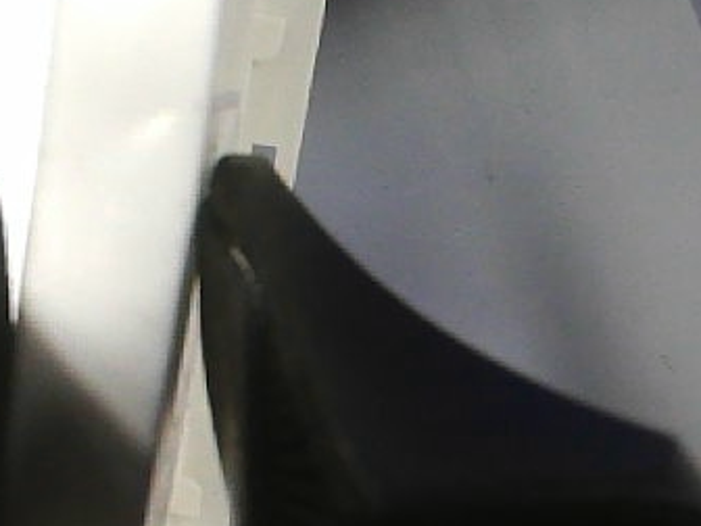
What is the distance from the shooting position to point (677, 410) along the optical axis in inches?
40.37

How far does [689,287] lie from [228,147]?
0.971m

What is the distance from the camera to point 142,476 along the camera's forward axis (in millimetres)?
109

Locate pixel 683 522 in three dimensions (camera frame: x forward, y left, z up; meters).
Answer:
(0.062, -0.020, -0.016)

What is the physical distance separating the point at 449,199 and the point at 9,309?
0.981 metres

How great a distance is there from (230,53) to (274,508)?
5.5cm

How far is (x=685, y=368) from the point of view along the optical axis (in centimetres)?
102.9

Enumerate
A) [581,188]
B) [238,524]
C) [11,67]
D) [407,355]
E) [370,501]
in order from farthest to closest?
[581,188] → [11,67] → [238,524] → [407,355] → [370,501]

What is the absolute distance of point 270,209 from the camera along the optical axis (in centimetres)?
10.8

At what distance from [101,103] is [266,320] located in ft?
0.121

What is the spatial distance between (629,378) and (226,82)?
3.210 feet

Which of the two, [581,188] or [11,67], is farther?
[581,188]

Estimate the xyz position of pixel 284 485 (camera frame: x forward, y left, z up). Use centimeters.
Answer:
(8.2, 0.5, -1.8)

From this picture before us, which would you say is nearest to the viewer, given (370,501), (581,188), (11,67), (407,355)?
(370,501)

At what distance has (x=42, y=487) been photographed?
0.108 metres

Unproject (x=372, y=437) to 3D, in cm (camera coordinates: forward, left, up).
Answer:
(6.8, -0.1, -1.2)

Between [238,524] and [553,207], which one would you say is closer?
[238,524]

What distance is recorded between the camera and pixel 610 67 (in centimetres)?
104.5

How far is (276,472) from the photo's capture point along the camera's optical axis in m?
0.086

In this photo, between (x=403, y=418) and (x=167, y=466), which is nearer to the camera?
(x=403, y=418)

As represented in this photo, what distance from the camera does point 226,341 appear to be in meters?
0.107

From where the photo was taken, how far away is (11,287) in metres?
0.109

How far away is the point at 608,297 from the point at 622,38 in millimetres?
260
